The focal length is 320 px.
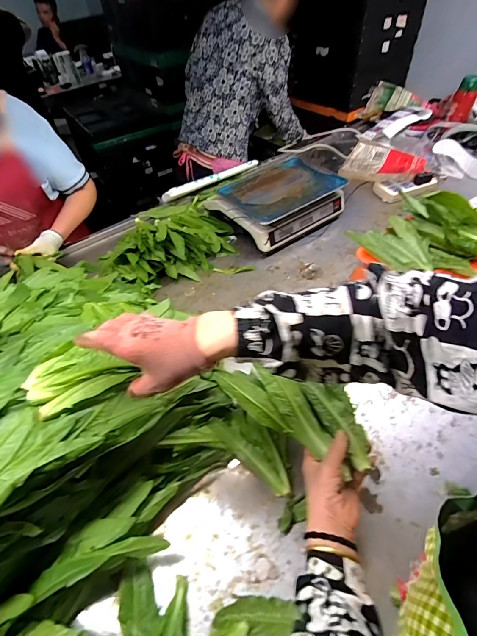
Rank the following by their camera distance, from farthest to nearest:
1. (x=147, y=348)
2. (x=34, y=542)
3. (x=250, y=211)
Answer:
(x=250, y=211) > (x=34, y=542) > (x=147, y=348)

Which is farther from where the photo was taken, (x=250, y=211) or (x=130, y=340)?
(x=250, y=211)

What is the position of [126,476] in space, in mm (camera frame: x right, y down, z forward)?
(-169, 236, 499)

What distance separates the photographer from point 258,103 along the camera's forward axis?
1135mm

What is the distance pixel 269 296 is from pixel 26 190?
779 millimetres

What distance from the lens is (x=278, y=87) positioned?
1107mm

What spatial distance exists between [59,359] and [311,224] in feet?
2.350

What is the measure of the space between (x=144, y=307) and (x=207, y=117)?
89.2 cm

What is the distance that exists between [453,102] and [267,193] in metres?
0.879

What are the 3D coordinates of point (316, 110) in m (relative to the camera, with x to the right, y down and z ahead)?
(0.384, -1.035, 1.534)

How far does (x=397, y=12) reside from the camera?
3.827ft

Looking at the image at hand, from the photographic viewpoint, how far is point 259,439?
0.564 meters

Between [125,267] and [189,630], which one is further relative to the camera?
[125,267]

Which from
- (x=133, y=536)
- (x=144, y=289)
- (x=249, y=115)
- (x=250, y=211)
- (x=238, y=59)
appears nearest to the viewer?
(x=133, y=536)

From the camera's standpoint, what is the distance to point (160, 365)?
33.7cm

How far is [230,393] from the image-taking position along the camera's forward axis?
54.5 cm

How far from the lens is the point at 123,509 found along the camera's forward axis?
470 mm

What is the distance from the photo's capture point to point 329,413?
1.667ft

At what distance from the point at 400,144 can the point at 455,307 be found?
1.299 meters

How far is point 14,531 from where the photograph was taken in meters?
0.381

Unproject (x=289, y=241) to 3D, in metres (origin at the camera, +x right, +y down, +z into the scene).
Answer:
(0.139, -0.215, 0.877)

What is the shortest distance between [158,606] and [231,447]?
0.220 meters

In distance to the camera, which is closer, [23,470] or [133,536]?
[23,470]
